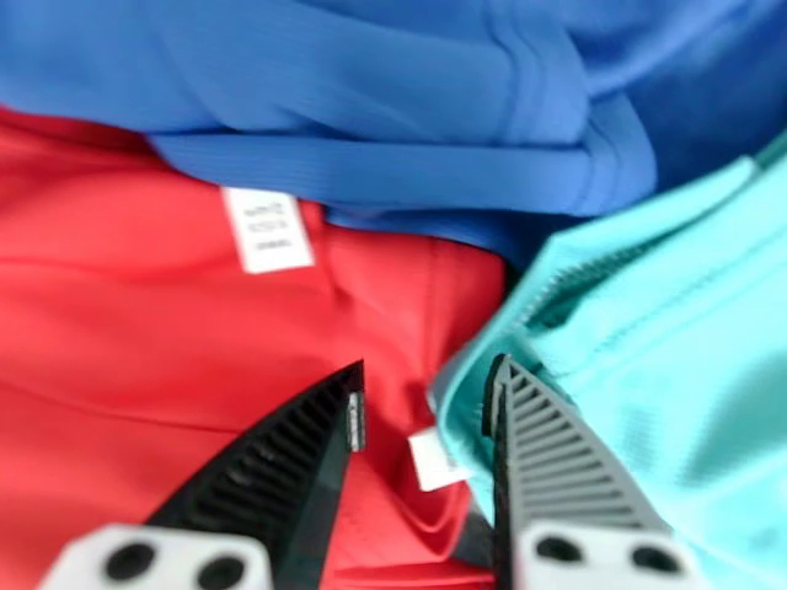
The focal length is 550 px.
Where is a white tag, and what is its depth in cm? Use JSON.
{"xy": [268, 230], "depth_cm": 10.8}
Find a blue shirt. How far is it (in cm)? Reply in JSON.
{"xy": [369, 98], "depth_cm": 9.7}
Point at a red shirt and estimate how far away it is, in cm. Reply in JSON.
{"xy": [160, 368], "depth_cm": 12.4}
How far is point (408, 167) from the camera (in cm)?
10.3
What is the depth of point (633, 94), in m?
0.128
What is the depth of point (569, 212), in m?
0.109
